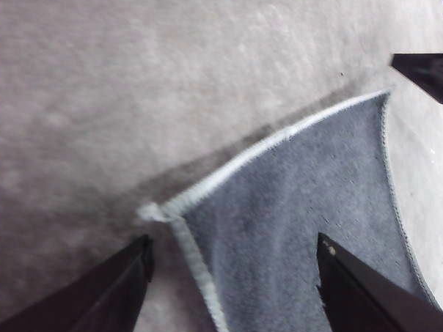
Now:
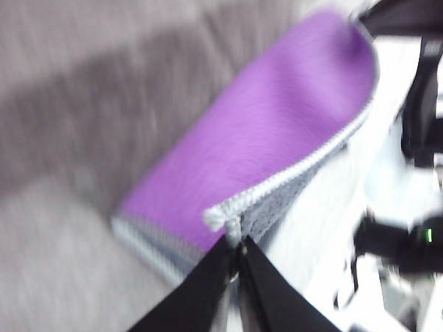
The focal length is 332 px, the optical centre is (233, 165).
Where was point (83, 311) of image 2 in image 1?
out of view
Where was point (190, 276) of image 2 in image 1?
on the gripper
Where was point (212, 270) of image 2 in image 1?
on the gripper
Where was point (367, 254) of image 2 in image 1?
out of view
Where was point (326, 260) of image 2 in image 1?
out of view
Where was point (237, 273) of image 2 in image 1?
on the gripper
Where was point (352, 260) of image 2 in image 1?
out of view
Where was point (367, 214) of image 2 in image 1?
out of view
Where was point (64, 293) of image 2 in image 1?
out of view
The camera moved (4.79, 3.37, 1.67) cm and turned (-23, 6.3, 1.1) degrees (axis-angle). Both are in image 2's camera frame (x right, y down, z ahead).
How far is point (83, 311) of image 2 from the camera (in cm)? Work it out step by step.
In image 1: out of view, so can't triangulate
Depth ≈ 16.5 cm
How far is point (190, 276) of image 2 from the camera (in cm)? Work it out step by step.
In image 1: it moves with the camera, so can't triangulate
Depth ≈ 9.1 cm
